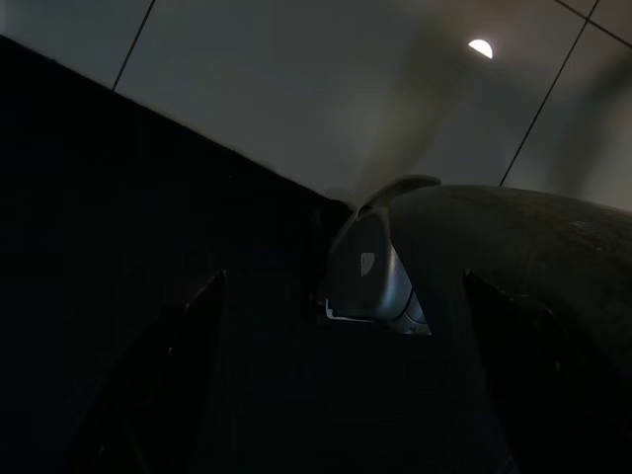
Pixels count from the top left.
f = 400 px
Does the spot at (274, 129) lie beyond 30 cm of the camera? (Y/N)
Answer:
Y
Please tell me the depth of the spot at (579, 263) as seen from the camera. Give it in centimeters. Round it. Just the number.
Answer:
10
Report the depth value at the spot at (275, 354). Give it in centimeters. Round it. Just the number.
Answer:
56
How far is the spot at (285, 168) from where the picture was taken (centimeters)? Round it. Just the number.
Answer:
57
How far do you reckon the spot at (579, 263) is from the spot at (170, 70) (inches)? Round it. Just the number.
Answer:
23
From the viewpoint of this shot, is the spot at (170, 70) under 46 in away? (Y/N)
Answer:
Y
